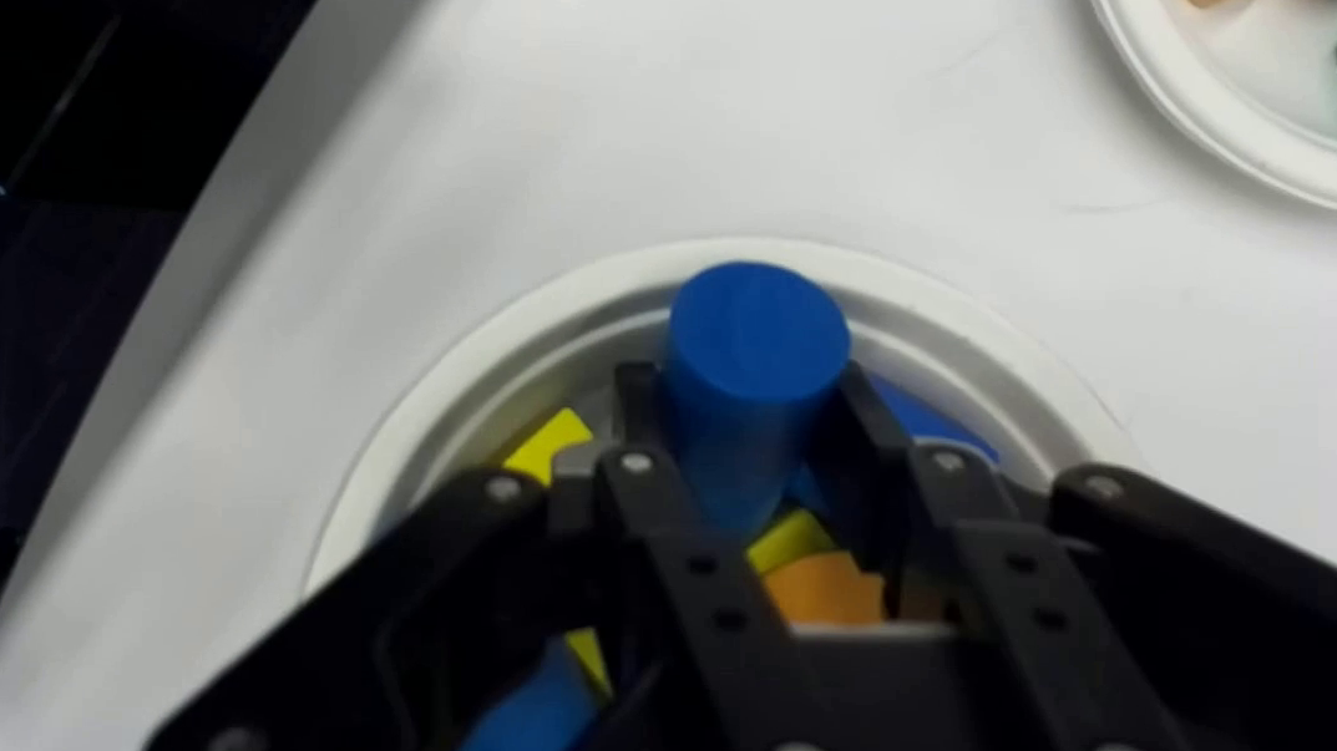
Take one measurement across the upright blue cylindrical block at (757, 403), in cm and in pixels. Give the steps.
Actual span ~ 2.6 cm
Endpoints: (664, 366), (810, 424)
Apparent span = sqrt((810 - 664)**2 + (424 - 366)**2) = 157 px
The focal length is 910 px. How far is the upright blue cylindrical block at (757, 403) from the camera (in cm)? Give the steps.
Distance = focal length * actual span / apparent span = 910 * 2.6 / 157 = 15.1 cm
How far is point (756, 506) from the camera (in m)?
0.179
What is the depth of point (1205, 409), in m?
0.211
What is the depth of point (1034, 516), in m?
0.125
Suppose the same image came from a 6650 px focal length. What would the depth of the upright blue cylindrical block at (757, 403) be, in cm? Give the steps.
Distance = focal length * actual span / apparent span = 6650 * 2.6 / 157 = 110.1 cm
